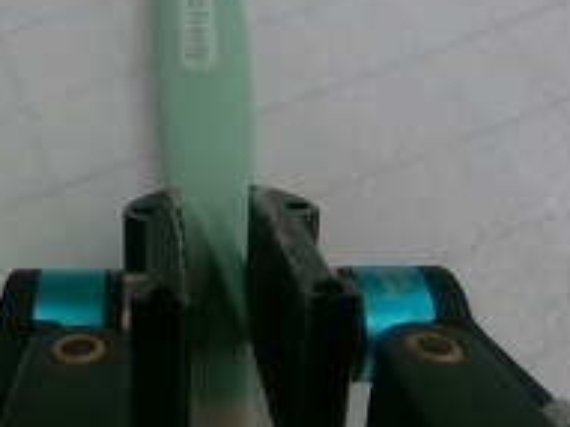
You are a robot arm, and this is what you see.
**Question:** From where the camera is, is the mint-green utensil handle @ <204, 43> the more distant one compared to pixel <195, 422>? Answer yes or no.
**Answer:** Yes

**Question:** Please give distance of pixel <156, 213> from the mint-green utensil handle @ <204, 43>. A rough figure will do. Tell me briefly.
**Answer:** 2in

**Question:** Tell me whether pixel <156, 213> is closer to the camera than pixel <392, 234>. Answer yes or no.
**Answer:** Yes

**Question:** Give me the depth of pixel <431, 261>. A rough figure will do. Tell me briefly.
**Answer:** Depth: 5in.

**Question:** Pixel <82, 10>: more than 3.3in from the lens or not? Answer yes or no.
**Answer:** Yes

